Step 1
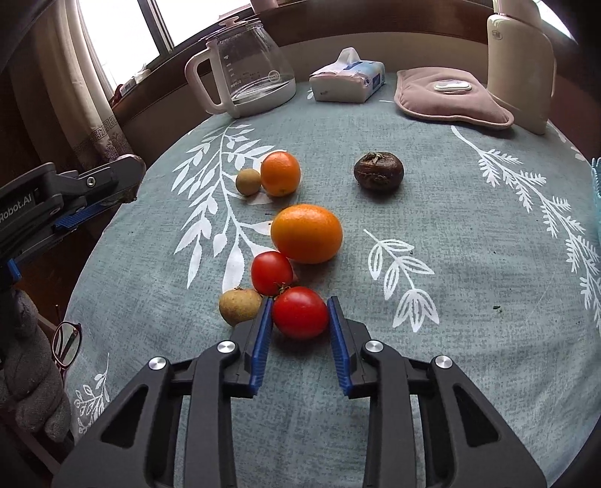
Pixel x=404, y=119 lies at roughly 23 cm from the camera.
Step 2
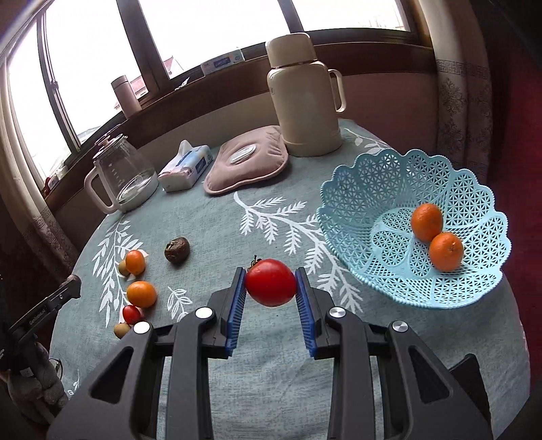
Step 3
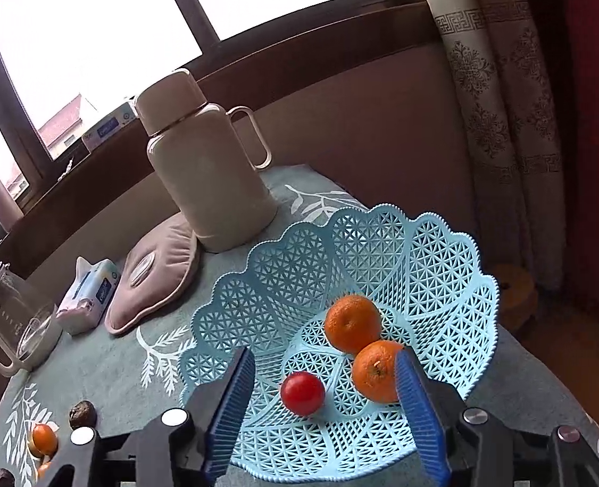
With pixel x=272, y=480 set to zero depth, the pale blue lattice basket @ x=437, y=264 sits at 10 cm.
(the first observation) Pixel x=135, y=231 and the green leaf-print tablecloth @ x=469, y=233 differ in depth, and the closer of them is the green leaf-print tablecloth @ x=469, y=233.
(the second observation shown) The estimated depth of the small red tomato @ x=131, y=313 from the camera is 21 cm.
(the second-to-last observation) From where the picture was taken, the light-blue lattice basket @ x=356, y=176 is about 24 cm away.
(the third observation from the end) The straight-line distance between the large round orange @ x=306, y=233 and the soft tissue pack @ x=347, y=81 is 29 cm.
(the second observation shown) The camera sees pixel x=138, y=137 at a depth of 56 cm.
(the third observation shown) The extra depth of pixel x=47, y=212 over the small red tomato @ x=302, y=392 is 38 cm.
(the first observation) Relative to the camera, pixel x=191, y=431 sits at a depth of 4 cm.
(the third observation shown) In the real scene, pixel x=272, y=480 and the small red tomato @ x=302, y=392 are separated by 6 cm, point to point.
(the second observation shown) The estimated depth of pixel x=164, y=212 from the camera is 39 cm.
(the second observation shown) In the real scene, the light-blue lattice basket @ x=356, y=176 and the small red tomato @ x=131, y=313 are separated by 34 cm, point to point.
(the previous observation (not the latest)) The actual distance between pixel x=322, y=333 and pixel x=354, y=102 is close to 70 cm.
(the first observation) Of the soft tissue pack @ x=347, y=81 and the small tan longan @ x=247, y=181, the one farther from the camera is the soft tissue pack.
